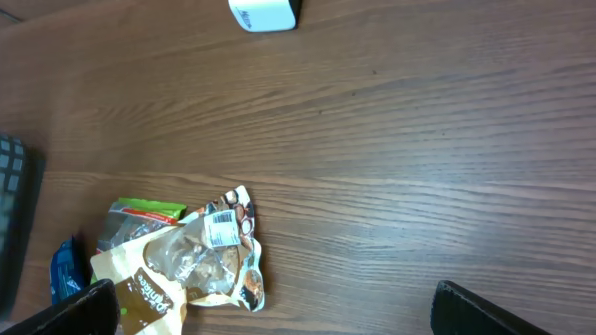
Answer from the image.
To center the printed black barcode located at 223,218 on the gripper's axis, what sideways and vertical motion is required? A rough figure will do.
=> Move 6 cm left and 15 cm down.
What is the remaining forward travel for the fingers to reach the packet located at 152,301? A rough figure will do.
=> Looks like 23 cm.
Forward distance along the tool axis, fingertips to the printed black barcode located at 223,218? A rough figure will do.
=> Close to 28 cm.
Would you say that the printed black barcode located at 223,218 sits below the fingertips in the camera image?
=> No.
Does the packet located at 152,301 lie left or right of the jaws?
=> The packet located at 152,301? left.
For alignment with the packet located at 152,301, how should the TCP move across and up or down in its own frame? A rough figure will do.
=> It's 15 cm left and 24 cm down.
